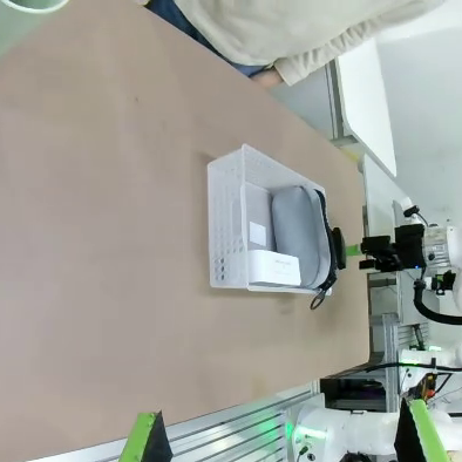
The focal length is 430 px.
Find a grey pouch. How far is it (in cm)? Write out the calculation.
Location: (303, 233)
Edge pixels: (287, 188), (326, 291)
Size in the image = √((326 - 287)² + (291 - 188)²) = 110 px
Actual size ≈ 20.2 cm
Depth = focal length · actual size / size in the image = 430 · 20.2 / 110 = 79.0 cm
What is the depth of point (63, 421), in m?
0.405
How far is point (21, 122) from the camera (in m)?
0.381
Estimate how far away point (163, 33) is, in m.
0.566
